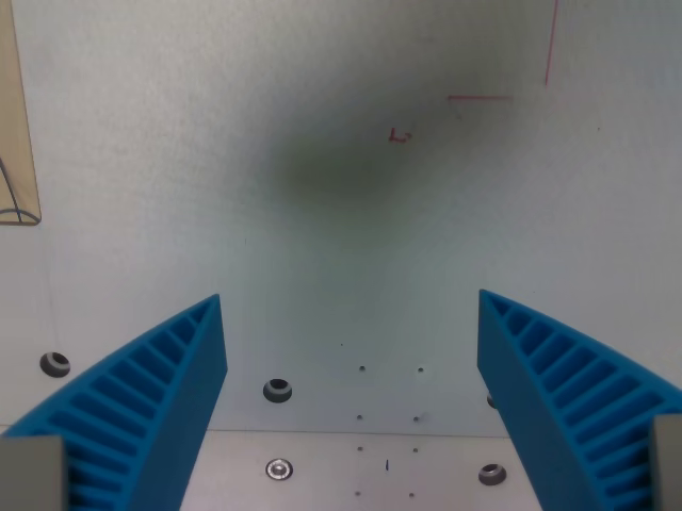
Query: Find the distance between pixel [450, 305] and pixel [146, 147]. Measure in m. Digits only.
Result: 0.196
Query: Estimate the camera's range to pixel [325, 313]. Measure in m. Digits only.
Result: 0.392
Query: Who's closer to the camera, the metal plate located at [320, 468] or pixel [132, 250]?
Result: pixel [132, 250]
Query: At what distance from the camera does pixel [292, 413] appear? Measure in m. Digits only.
Result: 0.423
Query: Please give distance of pixel [325, 313] from the metal plate located at [320, 468]. Measure in m. Digits only.
Result: 0.120
